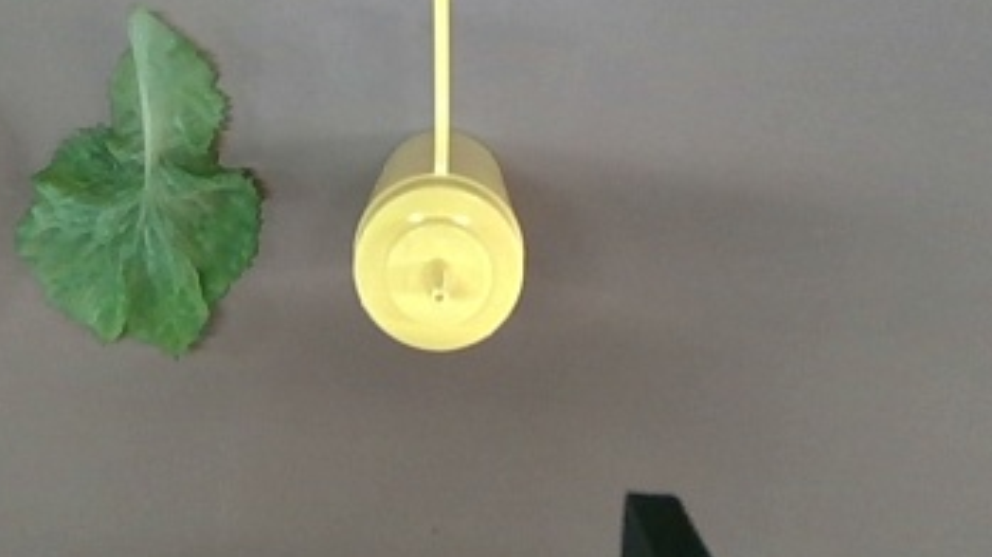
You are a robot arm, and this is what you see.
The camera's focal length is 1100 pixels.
Projected onto the approach axis, the distance from the fingertips to the green lettuce leaf at (137, 231) comes to 38.6 centimetres.
In the gripper's forward direction, the gap from the tips to the yellow bottle at (441, 251) measures 22.4 centimetres.
Centering the tool tip on the yellow bottle at (441, 251) calls for a sideways translation of 3.4 centimetres to the right.
